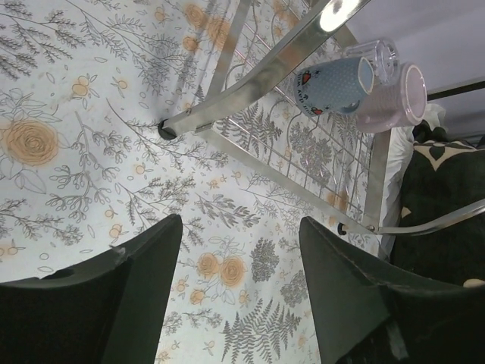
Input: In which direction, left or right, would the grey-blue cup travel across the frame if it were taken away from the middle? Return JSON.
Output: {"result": "right"}
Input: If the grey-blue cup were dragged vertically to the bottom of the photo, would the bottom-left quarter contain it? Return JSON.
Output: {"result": "no"}
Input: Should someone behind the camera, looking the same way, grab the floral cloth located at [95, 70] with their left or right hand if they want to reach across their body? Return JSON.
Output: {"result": "right"}
